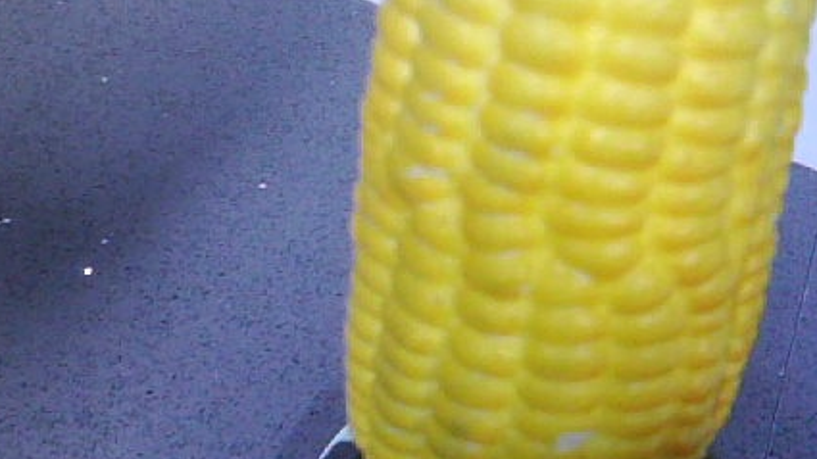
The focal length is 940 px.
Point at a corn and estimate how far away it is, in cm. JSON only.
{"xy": [581, 112], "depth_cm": 7.8}
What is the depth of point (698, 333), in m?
0.092
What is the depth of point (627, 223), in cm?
8.3
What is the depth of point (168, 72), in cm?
54.4
